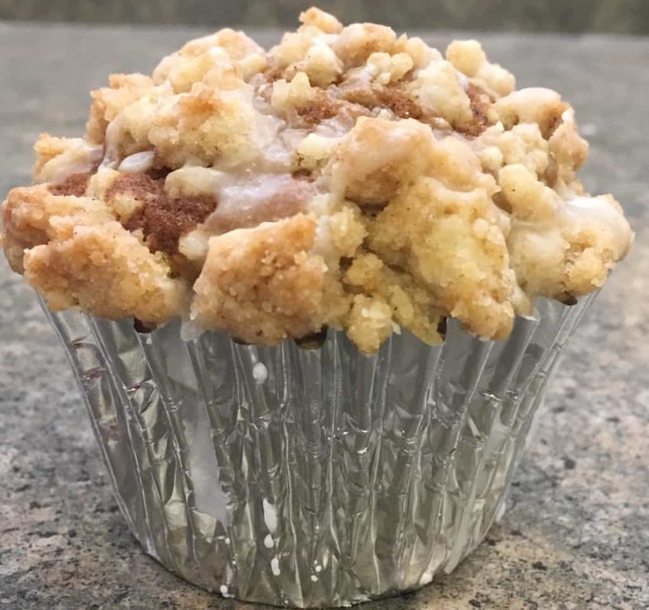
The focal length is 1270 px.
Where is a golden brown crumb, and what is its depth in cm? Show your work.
Pixel: (262, 283)
Edge pixels: (197, 319), (317, 256)
Apparent size = √((317 - 197)² + (319 - 256)²) = 136 px
Physical size ≈ 1.6 cm
Distance from the camera = focal length · physical size / apparent size = 1270 · 1.6 / 136 = 14.9 cm
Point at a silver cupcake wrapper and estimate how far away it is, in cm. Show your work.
Pixel: (310, 448)
Edge pixels: (104, 452), (520, 448)
Apparent size = √((520 - 104)² + (452 - 448)²) = 416 px
Physical size ≈ 5.7 cm
Distance from the camera = focal length · physical size / apparent size = 1270 · 5.7 / 416 = 17.4 cm
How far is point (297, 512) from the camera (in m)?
0.176
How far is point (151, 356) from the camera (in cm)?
16.5
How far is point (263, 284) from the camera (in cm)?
15.3
